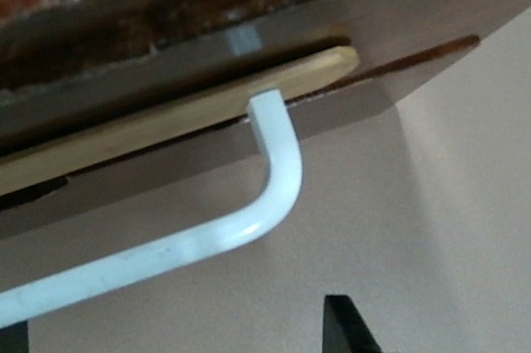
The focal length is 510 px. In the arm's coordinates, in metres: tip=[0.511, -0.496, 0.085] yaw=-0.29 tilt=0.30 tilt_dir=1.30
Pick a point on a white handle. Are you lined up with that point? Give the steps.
White handle: at (95, 278)
Where the gripper would land: (188, 291)
Offset right in the picture: about -0.012 m
Offset up in the picture: about 0.019 m
Picture right, in the arm's axes = (cos(yaw), sin(yaw)) = (cos(-0.29), sin(-0.29)) = (0.958, -0.286)
Picture up, in the arm's axes = (-sin(yaw), cos(yaw)) = (0.286, 0.958)
Move = offset right * picture right + offset up * picture up = -0.012 * (0.958, -0.286) + 0.019 * (0.286, 0.958) = (-0.006, 0.022) m
New position = tip + move = (0.511, -0.496) + (-0.006, 0.022) = (0.505, -0.474) m
Distance to move = sqrt((-0.006)^2 + 0.022^2) = 0.023 m
Lined up (within 0.02 m)? 0.023 >= 0.02, so no
